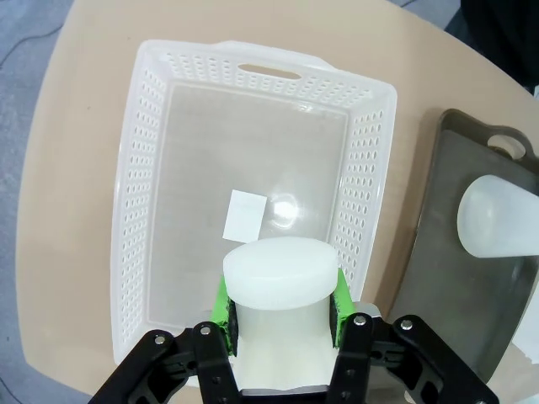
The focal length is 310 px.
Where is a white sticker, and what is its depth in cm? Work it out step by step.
Position in the image: (246, 208)
Endpoints: (239, 242), (249, 194)
Size in pixels = sqrt((249 - 239)**2 + (242 - 194)**2) = 49 px
Physical size ~ 4.8 cm
Depth = focal length * physical size / size in pixels = 310 * 4.8 / 49 = 30.4 cm
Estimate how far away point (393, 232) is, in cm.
32.1
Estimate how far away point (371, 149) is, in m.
0.251
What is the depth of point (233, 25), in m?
0.274
